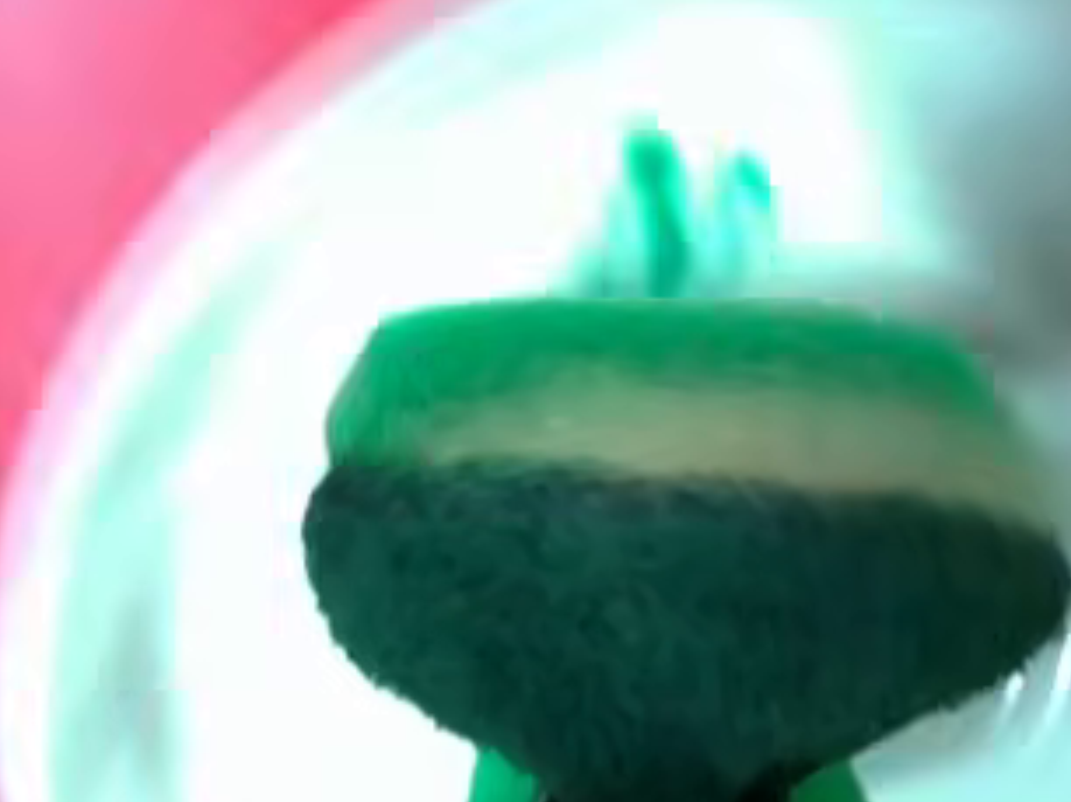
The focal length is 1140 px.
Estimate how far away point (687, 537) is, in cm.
8.1
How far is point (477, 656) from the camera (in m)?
0.078
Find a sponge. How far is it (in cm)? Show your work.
Location: (684, 558)
Endpoints: (552, 304), (804, 772)
Span in pixels = sqrt((804 - 552)^2 + (772 - 304)^2) = 532 px
Physical span ≈ 4.1 cm
Depth = focal length * physical span / span in pixels = 1140 * 4.1 / 532 = 8.8 cm
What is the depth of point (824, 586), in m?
0.084
